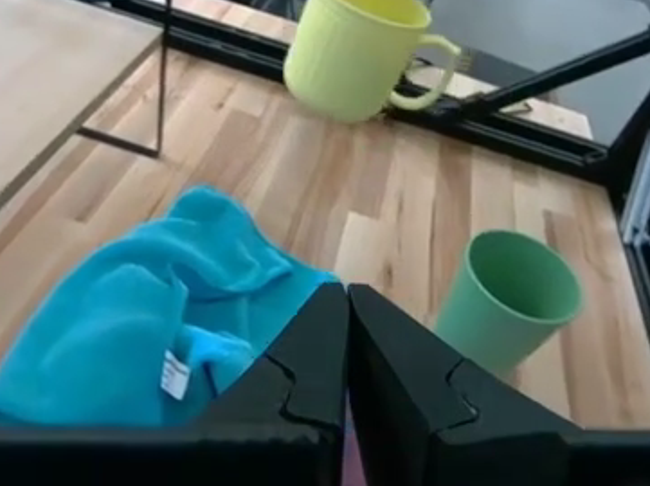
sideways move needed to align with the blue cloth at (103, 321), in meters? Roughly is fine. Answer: That's 0.15 m to the left.
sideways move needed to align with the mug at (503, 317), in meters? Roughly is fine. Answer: That's 0.13 m to the right.
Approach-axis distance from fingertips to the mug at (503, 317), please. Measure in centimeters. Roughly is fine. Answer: 25 cm or so.
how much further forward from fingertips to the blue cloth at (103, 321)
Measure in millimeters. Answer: About 263 mm along the axis.
